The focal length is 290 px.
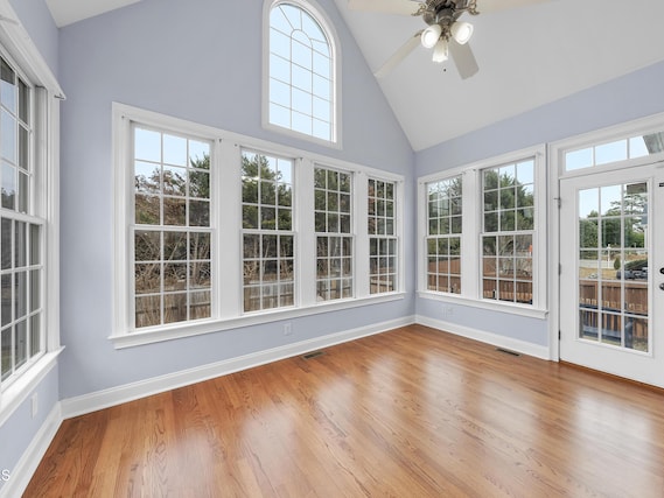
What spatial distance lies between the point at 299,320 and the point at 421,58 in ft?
12.1

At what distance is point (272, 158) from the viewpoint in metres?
3.42

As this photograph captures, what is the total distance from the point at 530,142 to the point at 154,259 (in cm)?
430

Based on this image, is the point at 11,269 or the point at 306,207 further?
the point at 306,207

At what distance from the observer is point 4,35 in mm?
1600

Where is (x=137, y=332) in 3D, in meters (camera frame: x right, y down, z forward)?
(-1.66, 0.72, 2.57)

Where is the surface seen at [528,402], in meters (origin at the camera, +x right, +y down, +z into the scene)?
(1.64, 1.28, 2.33)

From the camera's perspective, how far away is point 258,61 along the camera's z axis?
325 centimetres

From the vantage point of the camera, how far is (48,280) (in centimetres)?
217

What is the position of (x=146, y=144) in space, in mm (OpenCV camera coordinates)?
(-1667, -950, 2704)

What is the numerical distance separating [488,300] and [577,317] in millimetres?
994

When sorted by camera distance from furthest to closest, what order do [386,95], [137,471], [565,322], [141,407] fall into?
[386,95] > [565,322] > [141,407] > [137,471]

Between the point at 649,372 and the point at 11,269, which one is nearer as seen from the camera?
the point at 11,269

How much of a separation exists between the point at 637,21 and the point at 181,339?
16.2 feet

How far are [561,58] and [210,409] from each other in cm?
470

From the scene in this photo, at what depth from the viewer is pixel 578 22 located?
2.60 metres

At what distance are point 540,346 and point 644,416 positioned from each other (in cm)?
121

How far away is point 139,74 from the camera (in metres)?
2.59

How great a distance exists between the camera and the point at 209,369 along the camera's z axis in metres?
2.93

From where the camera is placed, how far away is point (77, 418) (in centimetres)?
232

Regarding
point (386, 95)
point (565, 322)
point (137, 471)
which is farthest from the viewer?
point (386, 95)

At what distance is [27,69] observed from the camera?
6.22ft

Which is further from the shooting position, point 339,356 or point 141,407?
point 339,356
